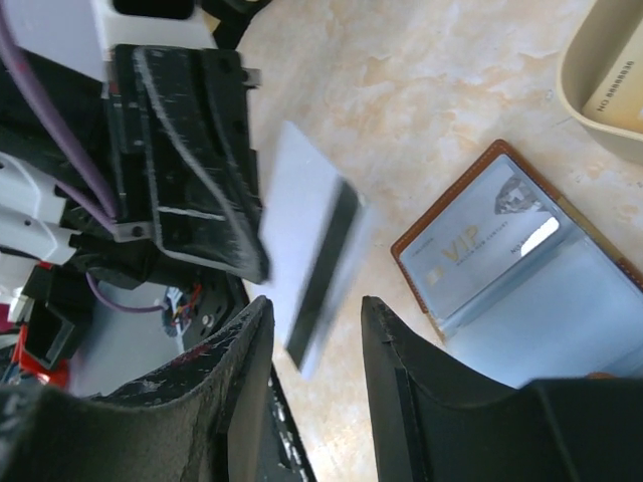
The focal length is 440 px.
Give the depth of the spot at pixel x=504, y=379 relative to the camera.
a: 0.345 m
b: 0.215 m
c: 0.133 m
b
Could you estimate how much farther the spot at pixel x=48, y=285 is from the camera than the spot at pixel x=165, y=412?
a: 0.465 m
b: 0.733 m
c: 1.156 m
b
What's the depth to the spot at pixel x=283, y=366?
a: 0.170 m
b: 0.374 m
b
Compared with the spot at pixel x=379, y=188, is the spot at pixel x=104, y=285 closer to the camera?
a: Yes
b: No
b
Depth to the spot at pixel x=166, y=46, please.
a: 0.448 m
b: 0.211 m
b
